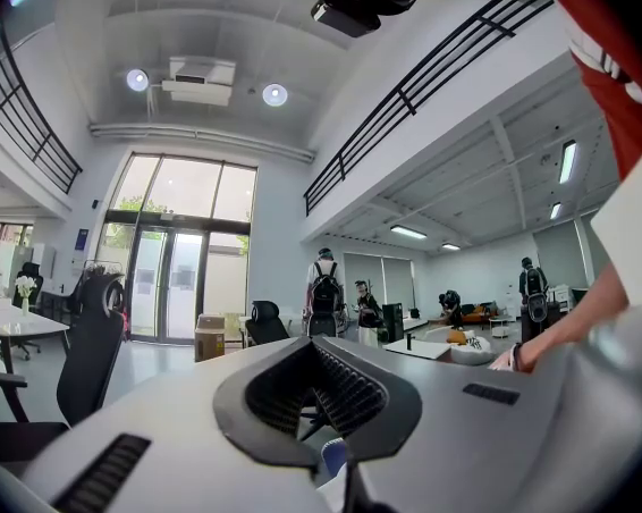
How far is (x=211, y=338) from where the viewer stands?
7.974 feet

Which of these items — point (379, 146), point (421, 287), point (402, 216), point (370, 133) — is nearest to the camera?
point (379, 146)

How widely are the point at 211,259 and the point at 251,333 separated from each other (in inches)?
123.06

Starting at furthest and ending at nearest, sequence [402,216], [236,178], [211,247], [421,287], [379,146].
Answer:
[421,287], [236,178], [211,247], [402,216], [379,146]

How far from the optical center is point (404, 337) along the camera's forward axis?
189.49 inches

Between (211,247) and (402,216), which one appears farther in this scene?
(211,247)

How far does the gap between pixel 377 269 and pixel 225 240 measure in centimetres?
463.5

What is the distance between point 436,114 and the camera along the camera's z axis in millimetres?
1384

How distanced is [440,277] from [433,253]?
3.323 ft

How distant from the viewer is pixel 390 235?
4872 millimetres

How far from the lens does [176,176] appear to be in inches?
127.14

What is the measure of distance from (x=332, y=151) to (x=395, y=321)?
4.74 metres

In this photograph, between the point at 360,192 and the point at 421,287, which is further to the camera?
the point at 421,287

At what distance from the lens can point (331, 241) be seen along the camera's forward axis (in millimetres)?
4738

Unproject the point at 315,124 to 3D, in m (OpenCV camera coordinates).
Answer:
(-0.090, -3.563, 3.913)

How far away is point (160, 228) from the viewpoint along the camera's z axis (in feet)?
9.53

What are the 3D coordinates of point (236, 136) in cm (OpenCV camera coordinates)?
(-209.9, -304.2, 348.1)

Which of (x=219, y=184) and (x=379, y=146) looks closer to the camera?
(x=379, y=146)

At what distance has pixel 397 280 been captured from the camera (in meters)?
6.04

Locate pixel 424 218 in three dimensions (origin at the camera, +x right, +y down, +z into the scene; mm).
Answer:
(2451, -879, 3683)

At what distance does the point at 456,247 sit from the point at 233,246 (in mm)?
6803

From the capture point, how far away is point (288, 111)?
152.77 inches

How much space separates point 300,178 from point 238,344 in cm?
453.3
